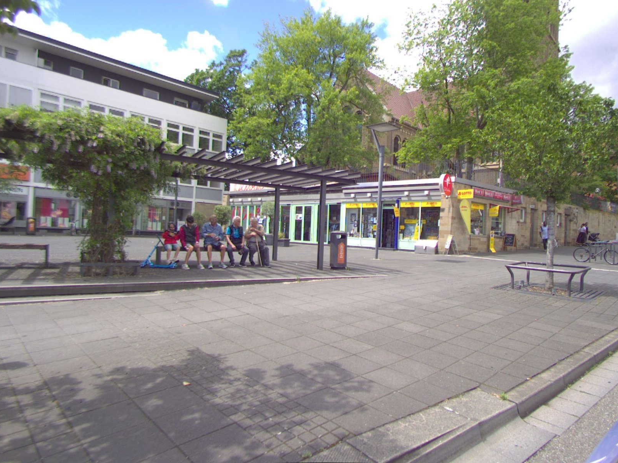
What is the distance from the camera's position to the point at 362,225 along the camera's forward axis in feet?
73.5

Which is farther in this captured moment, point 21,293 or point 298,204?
point 298,204

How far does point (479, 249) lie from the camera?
64.6 feet

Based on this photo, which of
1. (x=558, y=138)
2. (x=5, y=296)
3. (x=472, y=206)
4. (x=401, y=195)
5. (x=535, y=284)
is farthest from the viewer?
(x=401, y=195)

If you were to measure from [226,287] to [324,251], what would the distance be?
3.72 m

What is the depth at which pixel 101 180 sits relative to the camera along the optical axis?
7.68 meters

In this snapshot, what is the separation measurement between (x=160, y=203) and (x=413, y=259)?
25426 millimetres

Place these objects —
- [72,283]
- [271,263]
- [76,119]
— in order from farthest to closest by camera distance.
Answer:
1. [271,263]
2. [76,119]
3. [72,283]

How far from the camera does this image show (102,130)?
7.23 m

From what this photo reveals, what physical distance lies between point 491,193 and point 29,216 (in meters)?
30.0

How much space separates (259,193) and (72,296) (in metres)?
23.1

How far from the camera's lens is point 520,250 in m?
20.2

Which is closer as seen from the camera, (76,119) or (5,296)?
(5,296)

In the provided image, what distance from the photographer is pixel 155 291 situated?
679 centimetres

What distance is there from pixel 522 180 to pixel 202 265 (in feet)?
27.8

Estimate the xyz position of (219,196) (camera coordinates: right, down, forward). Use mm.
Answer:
(-8529, -3239, 37262)

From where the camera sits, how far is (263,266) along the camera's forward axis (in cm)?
1042

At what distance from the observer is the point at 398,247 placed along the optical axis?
67.1 feet

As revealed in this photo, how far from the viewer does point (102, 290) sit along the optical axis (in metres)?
6.51

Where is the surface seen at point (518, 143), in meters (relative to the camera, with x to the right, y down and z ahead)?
(4.67, -1.89, 8.33)

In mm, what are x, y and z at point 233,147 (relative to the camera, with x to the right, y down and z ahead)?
(-8578, -9242, 44278)

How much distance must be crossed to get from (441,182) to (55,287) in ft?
51.2

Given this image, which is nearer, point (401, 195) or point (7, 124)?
point (7, 124)
